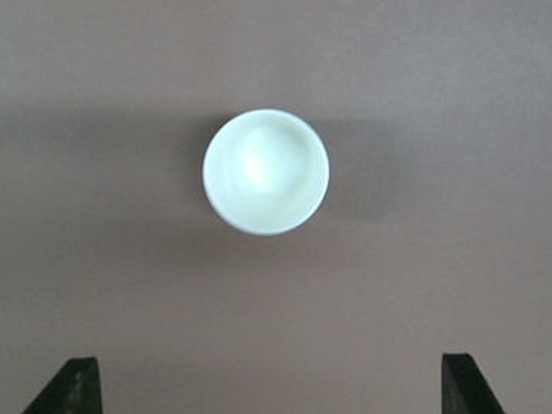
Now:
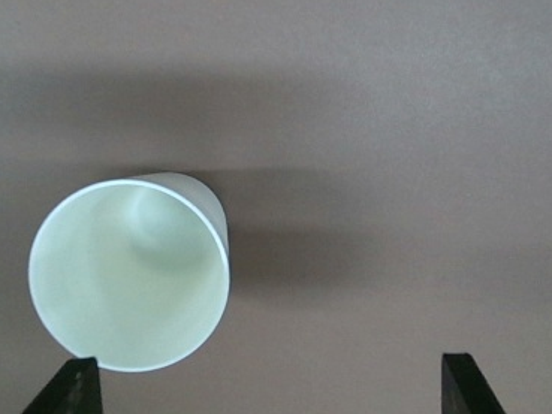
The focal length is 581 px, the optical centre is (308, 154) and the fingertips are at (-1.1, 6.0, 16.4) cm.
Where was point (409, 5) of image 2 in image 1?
[440, 7]
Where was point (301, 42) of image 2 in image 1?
[366, 32]
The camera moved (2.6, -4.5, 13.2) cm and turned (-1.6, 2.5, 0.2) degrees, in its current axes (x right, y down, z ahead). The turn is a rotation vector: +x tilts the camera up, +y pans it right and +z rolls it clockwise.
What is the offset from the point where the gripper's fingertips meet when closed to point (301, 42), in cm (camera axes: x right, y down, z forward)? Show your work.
In image 1: (366, 32)
Lens distortion: small
Without the rotation = (366, 32) rotated by (1.6, -2.5, -0.2) degrees = (340, 15)
Disparity in x = 340 − 301 = 39 px
Pixels from centre = 340 − 308 = 32 px
Depth = (focal length × move right − pixels from centre × move ahead) ÷ disparity = (581 × 2.6 − 32 × 13.2) ÷ 39 = (1510.6 − 422.4) ÷ 39 = 1088.2 ÷ 39 = 27.9 cm
Right of the camera = (x − centre x) × depth ÷ focal length = (301 − 308) × 27.9 ÷ 581 = -0.3 cm
Down from the camera = (y − centre y) × depth ÷ focal length = (42 − 154) × 27.9 ÷ 581 = -5.4 cm
From the fingertips = (right, down, depth) − fingertips = (-0.3, -5.4, 27.9) − (-1.1, 6.0, 16.4) = (0.8, -11.4, 11.5) cm
Between the fingers? no
